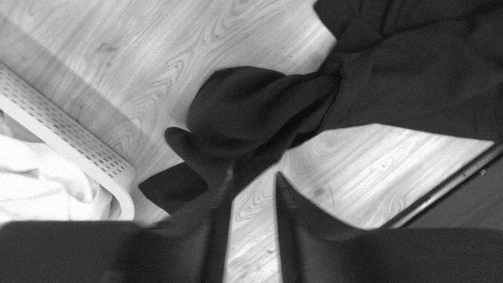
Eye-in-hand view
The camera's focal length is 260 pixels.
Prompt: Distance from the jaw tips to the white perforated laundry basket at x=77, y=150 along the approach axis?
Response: 7.9 cm

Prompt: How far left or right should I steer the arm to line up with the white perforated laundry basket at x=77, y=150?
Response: Left by 18.3 cm

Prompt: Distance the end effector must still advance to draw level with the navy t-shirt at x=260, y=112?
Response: 15.1 cm

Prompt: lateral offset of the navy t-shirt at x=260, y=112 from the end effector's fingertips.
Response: Right by 0.6 cm

